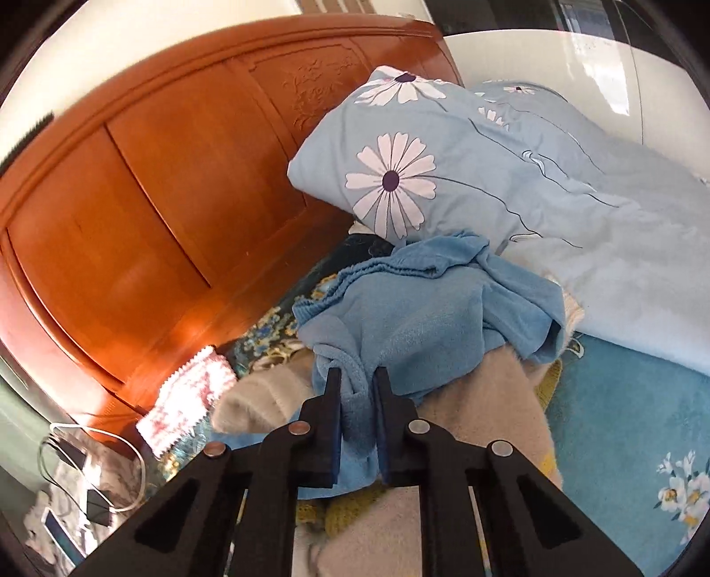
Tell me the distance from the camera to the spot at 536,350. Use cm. 20.1
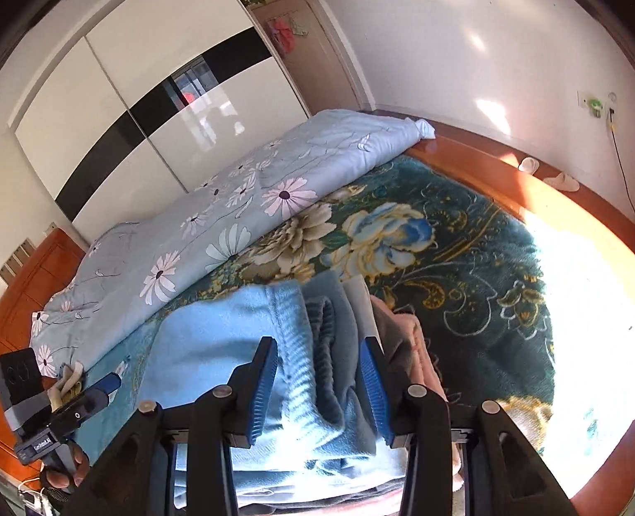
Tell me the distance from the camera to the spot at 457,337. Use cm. 25.4
